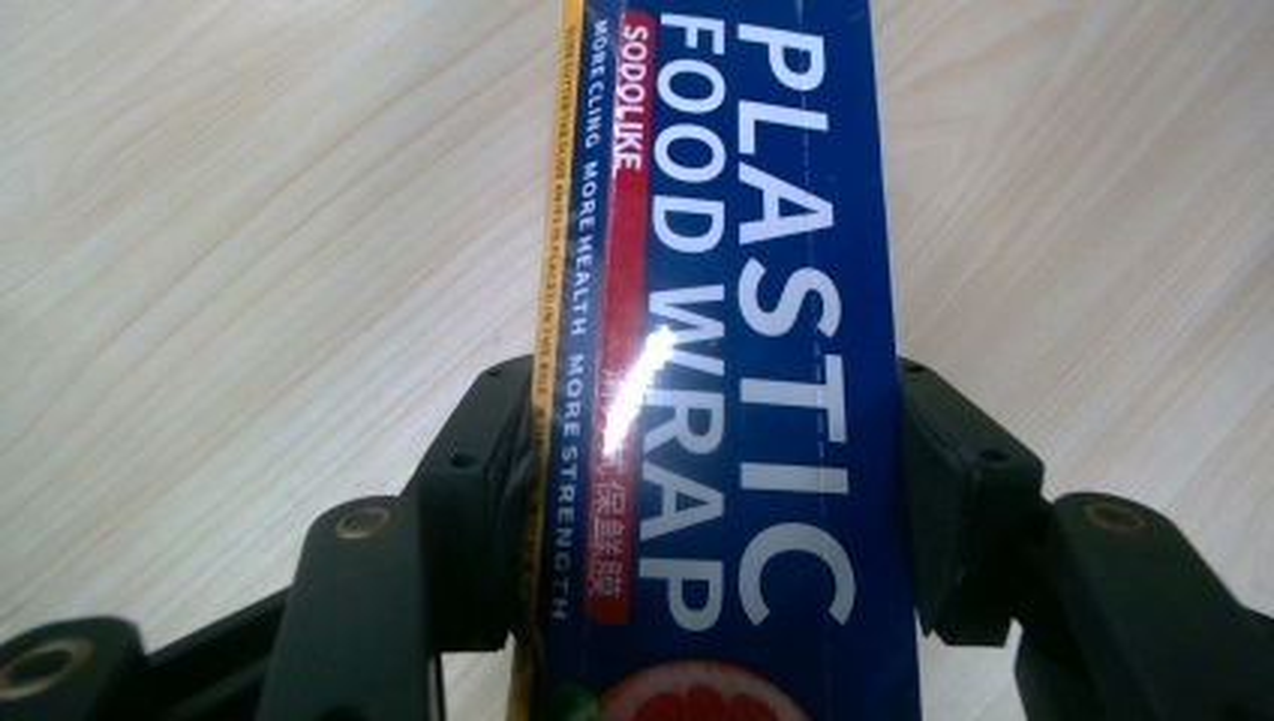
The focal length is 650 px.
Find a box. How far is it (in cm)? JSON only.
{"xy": [719, 590], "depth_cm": 7.7}
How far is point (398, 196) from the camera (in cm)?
20.5
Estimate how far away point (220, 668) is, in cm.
6.3
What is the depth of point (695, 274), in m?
0.09
